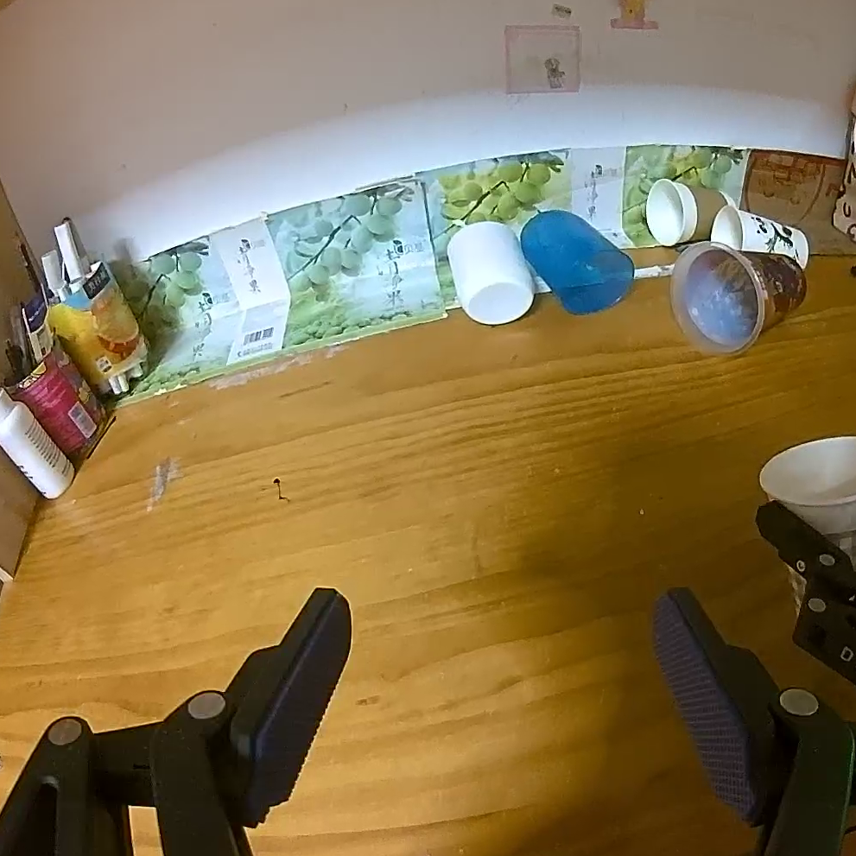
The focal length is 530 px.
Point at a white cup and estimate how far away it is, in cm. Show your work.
Position in the image: (492, 278)
Edge pixels: (454, 282), (526, 263)
Size in the image = sqrt((526 - 454)^2 + (282 - 263)^2) = 74 px
True size: about 6.1 cm
Distance = focal length * true size / size in the image = 530 * 6.1 / 74 = 43.7 cm
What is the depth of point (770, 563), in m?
0.28
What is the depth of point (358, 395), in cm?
39.8
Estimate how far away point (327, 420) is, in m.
0.38
